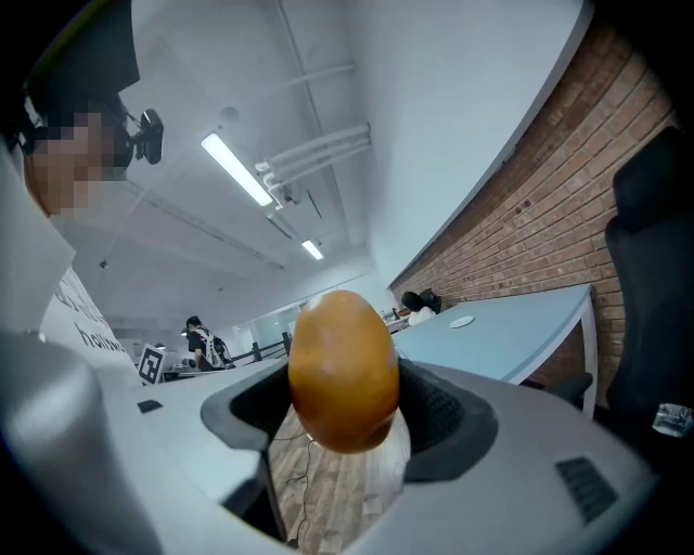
Prompt: How much more remote from the camera is the spot at (294,304) than the small white plate located at (463,322)?
Response: 4.47 meters.

Prompt: closest to cam between the spot at (392,301) and the spot at (252,244)?
Response: The spot at (252,244).

Prompt: Give the depth of the spot at (305,345) relative to the camera.
Response: 0.09 meters.

Prompt: Give an estimate of the distance between the small white plate located at (463,322) and the spot at (408,286).
Response: 2.34 meters.

Prompt: what is distance of the spot at (408,286) to the camera
Response: 3.13 meters.

